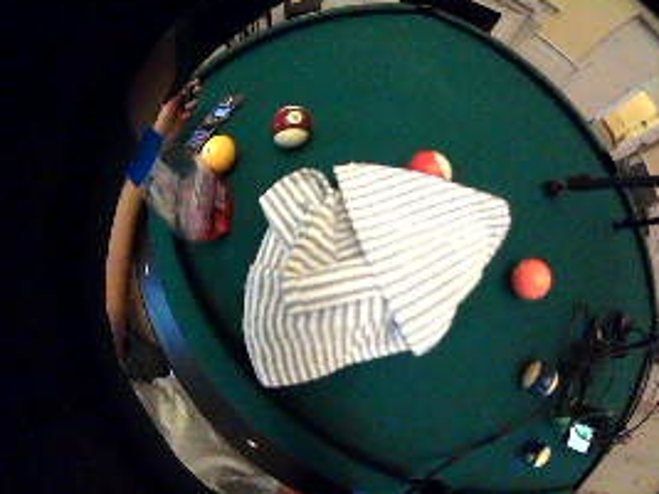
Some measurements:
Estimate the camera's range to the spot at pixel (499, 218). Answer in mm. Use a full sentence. The spot at pixel (499, 218) appears at a camera distance of 163 millimeters.
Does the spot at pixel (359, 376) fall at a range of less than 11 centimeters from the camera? no
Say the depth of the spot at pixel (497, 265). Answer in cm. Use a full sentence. Relative to the camera, the spot at pixel (497, 265) sits at a depth of 18.8 centimeters.
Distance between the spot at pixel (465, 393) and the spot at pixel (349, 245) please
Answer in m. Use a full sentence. The direct distance between the spot at pixel (465, 393) and the spot at pixel (349, 245) works out to 0.258 meters.
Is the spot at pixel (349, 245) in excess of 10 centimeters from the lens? yes
